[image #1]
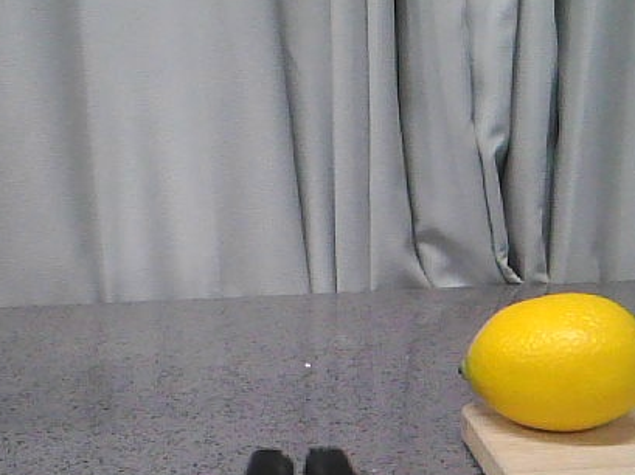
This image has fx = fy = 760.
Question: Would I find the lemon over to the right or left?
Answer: Right

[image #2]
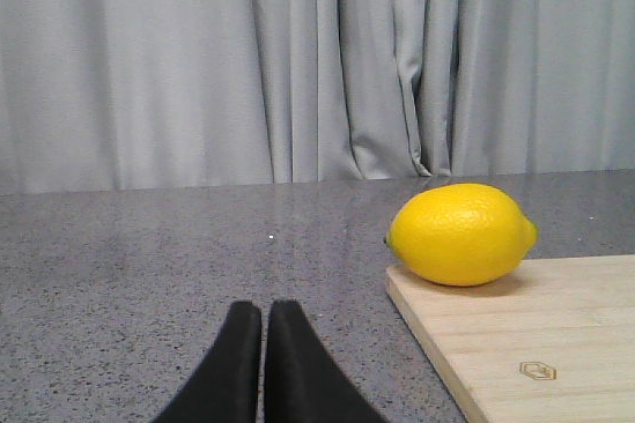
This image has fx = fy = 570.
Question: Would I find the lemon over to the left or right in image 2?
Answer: Right

